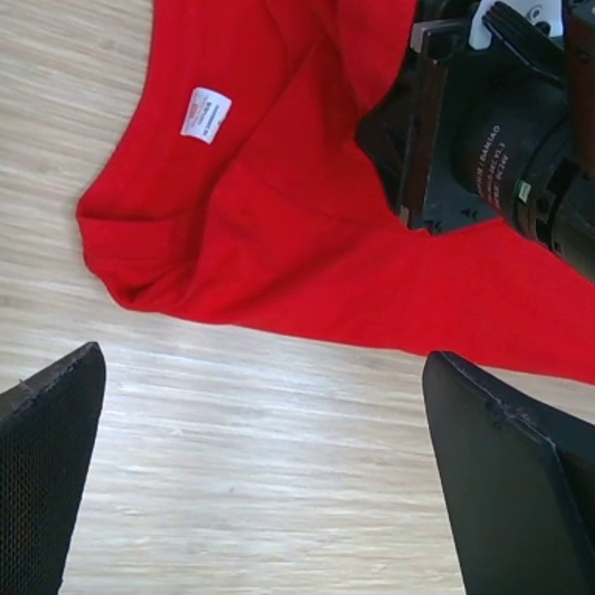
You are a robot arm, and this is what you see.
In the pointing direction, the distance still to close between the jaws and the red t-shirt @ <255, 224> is 15 cm.
